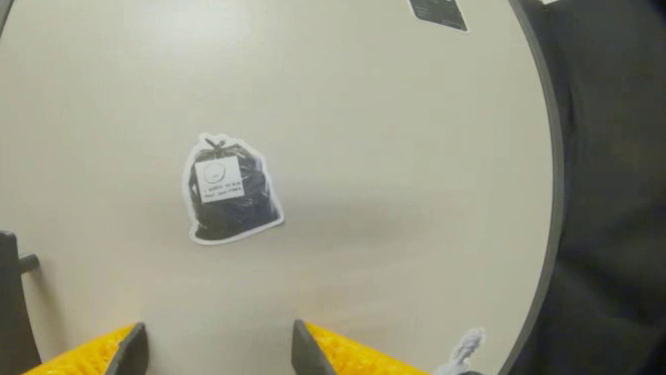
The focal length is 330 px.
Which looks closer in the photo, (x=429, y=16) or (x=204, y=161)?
(x=204, y=161)

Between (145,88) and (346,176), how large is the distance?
4.39 inches

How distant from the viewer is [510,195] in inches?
7.96

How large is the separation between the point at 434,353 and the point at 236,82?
0.213 m

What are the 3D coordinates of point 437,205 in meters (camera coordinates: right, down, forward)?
(0.060, 0.011, 0.180)

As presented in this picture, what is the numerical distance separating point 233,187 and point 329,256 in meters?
0.060

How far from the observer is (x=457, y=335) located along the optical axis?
0.184 meters

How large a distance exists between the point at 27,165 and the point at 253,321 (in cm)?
15.1

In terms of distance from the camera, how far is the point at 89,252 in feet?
0.403

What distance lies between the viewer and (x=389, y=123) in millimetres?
173

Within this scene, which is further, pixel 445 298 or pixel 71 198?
pixel 445 298

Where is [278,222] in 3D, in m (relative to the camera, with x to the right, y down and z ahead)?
(-0.025, 0.019, 0.152)

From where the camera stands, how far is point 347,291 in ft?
0.527

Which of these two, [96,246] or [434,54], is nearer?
[96,246]

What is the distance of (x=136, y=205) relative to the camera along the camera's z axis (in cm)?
13.2

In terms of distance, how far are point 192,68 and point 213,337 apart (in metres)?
0.155

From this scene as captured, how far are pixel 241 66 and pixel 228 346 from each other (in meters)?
0.162

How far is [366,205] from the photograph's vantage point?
166 mm

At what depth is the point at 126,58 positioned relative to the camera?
0.436 feet

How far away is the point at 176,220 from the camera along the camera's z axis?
0.137 m

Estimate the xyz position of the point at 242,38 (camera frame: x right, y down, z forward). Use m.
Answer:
(-0.042, -0.090, 0.152)
